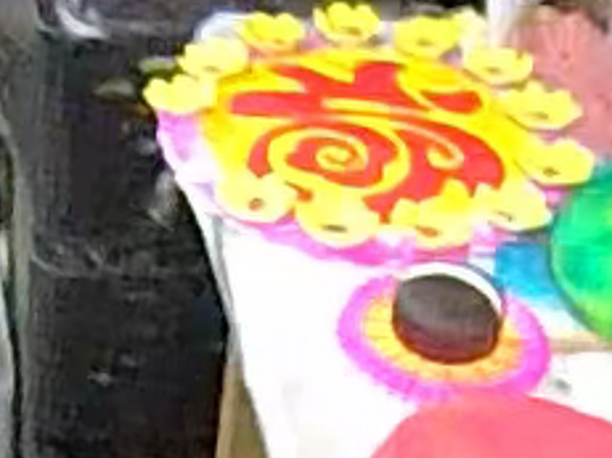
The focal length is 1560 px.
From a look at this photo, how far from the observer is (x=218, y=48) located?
772 mm

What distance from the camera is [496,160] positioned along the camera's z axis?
718 mm

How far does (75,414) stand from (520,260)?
1.398 feet

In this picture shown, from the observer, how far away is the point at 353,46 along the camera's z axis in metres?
0.790

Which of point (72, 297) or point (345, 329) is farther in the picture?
point (72, 297)

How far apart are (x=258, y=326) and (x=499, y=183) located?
0.142 meters

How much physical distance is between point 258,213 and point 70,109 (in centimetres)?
23.8

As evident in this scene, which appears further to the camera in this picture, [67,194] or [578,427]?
[67,194]

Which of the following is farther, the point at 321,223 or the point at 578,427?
the point at 321,223

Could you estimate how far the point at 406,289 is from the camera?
0.606m

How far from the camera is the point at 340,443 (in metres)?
0.566

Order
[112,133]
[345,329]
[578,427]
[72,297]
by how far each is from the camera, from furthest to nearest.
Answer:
1. [72,297]
2. [112,133]
3. [345,329]
4. [578,427]

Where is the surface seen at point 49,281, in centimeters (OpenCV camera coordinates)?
(-16.0, 3.3, 96.0)

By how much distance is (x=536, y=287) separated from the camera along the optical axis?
2.157ft

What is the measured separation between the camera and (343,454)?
56.2 cm

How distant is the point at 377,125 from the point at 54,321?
0.318 metres

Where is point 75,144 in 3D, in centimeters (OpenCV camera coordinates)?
(-13.1, -4.9, 88.2)

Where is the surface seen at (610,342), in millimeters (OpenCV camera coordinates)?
(118, 45, 629)

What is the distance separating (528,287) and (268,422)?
0.452 ft

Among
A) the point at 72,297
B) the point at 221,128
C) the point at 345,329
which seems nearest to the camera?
the point at 345,329

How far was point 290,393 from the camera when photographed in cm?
58.8

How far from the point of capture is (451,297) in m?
0.600

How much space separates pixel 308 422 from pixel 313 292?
2.95 inches
